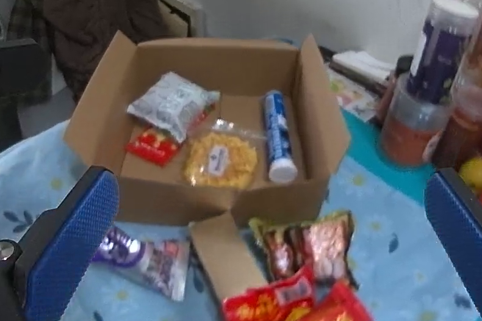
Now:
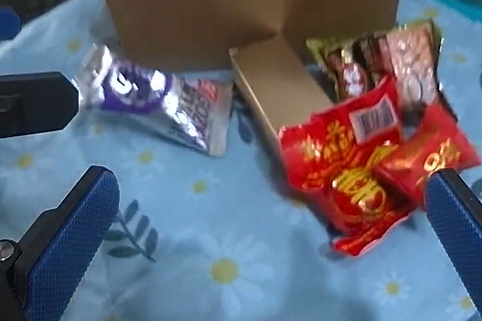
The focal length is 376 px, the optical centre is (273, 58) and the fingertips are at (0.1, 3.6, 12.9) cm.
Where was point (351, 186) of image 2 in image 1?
out of view
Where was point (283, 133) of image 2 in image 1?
[226, 301]
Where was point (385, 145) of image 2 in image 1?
[301, 307]
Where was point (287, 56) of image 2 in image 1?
[233, 231]
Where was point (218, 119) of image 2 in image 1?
[178, 272]
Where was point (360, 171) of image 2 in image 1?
out of view
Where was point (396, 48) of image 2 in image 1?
[317, 237]
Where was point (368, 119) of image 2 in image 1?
[289, 292]
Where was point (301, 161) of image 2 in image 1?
[238, 319]
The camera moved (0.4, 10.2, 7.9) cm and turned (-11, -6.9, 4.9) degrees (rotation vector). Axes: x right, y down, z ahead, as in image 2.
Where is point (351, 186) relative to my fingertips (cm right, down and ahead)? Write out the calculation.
Match in image 1: out of view, so can't triangulate
Estimated depth ~ 19.7 cm
Right of the camera ~ 4.3 cm
Down from the camera ~ 7.1 cm
From the fingertips = (right, down, depth) - fingertips = (4.3, 7.1, 19.7) - (0.1, 3.6, 12.9) = (4.2, 3.5, 6.8) cm
Is that point where the fingertips would close? no
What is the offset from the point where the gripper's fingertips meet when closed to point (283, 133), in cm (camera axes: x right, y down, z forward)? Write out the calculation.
Match in image 1: (226, 301)
Lens distortion: too large to triangulate
Estimated depth ~ 21.1 cm
Right of the camera = (x - centre x) * depth / focal length = (283 - 273) * 21.1 / 376 = 0.6 cm
Down from the camera = (y - centre y) * depth / focal length = (133 - 58) * 21.1 / 376 = 4.2 cm
From the fingertips = (right, down, depth) - fingertips = (0.6, 4.2, 21.1) - (0.1, 3.6, 12.9) = (0.5, 0.6, 8.2) cm
Is that point where the fingertips would close? no
